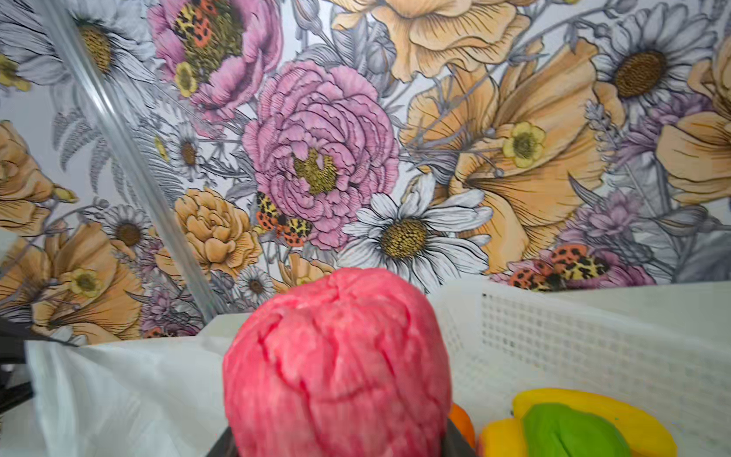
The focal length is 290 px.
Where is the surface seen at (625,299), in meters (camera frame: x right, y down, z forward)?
(0.399, 0.104, 0.484)

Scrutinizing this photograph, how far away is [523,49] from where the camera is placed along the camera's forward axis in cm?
45.9

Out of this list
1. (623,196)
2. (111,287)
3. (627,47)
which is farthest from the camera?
(111,287)

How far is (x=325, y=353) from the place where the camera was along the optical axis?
0.201ft

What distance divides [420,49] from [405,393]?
0.528 metres

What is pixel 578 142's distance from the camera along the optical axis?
479 mm

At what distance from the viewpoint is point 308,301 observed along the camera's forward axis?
0.075 metres

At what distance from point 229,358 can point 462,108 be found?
52.1 centimetres

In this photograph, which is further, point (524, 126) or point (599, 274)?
point (599, 274)

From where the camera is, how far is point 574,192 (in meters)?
0.504

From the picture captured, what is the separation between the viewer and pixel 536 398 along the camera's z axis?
0.319 metres

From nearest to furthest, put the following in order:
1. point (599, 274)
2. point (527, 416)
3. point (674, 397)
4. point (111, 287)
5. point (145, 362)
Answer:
point (145, 362) → point (527, 416) → point (674, 397) → point (599, 274) → point (111, 287)

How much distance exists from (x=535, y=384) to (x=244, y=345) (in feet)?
1.424

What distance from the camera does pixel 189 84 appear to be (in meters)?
0.630

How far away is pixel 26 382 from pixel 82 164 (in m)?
0.635

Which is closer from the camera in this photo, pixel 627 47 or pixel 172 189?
pixel 627 47

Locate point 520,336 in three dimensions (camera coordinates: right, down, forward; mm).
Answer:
(204, 137, 402)

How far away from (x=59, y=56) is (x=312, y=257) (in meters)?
0.712

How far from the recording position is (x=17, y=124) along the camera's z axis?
1.790ft

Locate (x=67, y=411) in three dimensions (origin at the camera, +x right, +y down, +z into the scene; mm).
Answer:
(-195, 111, 168)

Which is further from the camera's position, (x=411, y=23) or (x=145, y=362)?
(x=411, y=23)

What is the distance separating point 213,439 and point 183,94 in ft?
2.226

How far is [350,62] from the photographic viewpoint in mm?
528
